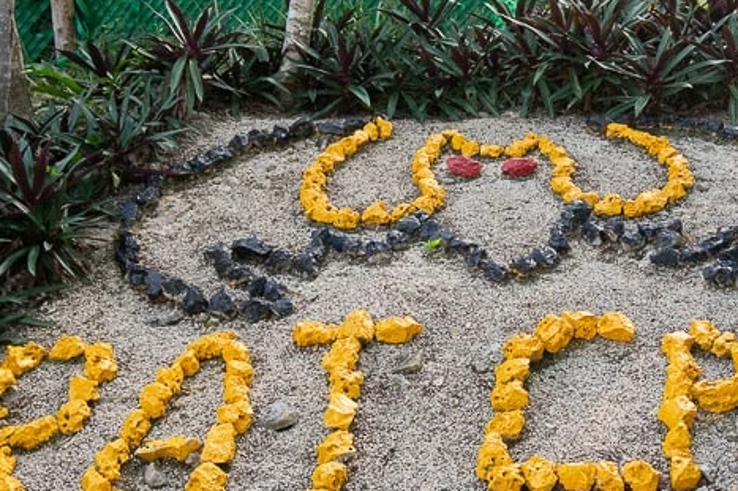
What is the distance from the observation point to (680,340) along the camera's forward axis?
11.3ft

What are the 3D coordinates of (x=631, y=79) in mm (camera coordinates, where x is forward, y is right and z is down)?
(5758, 1490, -946)

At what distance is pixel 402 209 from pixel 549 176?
0.80 metres

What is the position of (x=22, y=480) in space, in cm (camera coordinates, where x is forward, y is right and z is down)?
(329, -104, 72)

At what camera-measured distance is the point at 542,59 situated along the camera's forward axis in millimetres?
5970

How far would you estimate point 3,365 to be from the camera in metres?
3.86

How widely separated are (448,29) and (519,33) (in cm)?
59

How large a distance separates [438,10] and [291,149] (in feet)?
4.85

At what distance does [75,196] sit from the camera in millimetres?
4970

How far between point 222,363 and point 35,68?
10.5 feet

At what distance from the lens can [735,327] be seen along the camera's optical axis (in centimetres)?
358

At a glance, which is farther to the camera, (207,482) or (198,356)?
(198,356)

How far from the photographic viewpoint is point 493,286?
4.06 metres

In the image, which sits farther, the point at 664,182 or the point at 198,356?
the point at 664,182

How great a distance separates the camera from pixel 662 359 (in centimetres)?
344

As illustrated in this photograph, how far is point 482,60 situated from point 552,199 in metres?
1.56

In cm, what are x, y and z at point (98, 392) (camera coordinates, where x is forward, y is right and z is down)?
(371, -92, 51)

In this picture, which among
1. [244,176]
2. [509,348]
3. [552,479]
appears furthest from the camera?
[244,176]

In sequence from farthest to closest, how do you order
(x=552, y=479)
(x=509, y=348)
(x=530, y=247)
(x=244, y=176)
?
1. (x=244, y=176)
2. (x=530, y=247)
3. (x=509, y=348)
4. (x=552, y=479)

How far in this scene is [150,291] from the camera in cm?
425

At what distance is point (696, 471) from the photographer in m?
2.80

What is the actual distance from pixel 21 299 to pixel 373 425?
5.46 ft

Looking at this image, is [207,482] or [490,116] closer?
[207,482]
